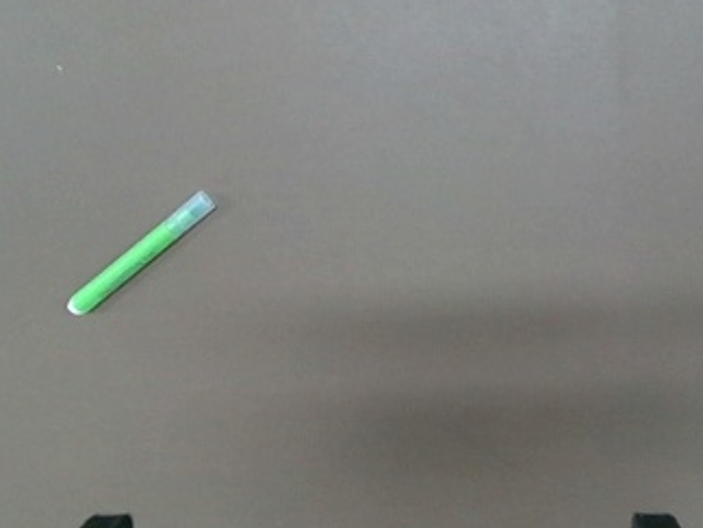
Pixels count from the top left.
| depth to the point at x=586, y=198 (mm) | 551 |
| the green pen depth estimate (mm) | 618 |
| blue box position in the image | Not visible |
